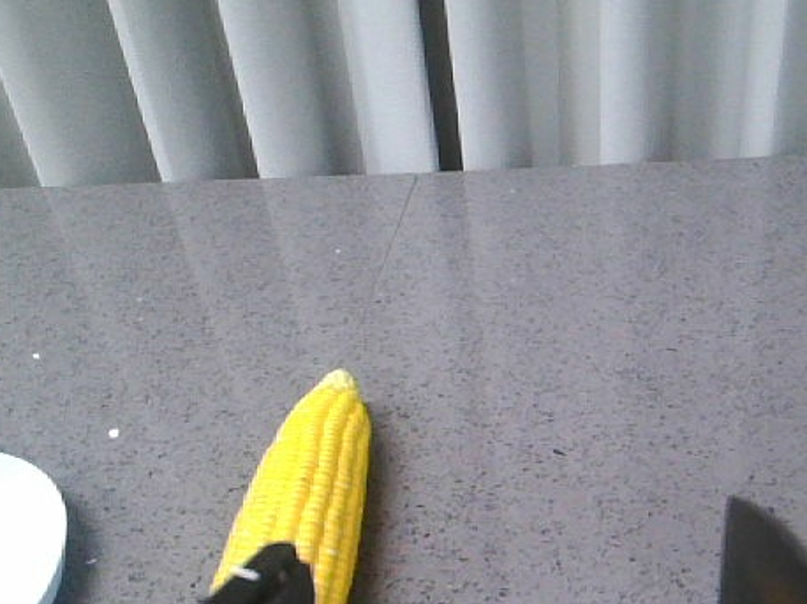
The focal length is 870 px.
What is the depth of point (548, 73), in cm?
68.7
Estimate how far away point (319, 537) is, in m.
0.323
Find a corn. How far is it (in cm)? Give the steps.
Location: (305, 499)
Edge pixels: (243, 505), (357, 533)
Apparent size = sqrt((357 - 243)**2 + (533 - 505)**2) = 117 px
Real size ~ 4.6 cm
Depth = focal length * real size / apparent size = 870 * 4.6 / 117 = 34.2 cm
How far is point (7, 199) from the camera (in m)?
0.736
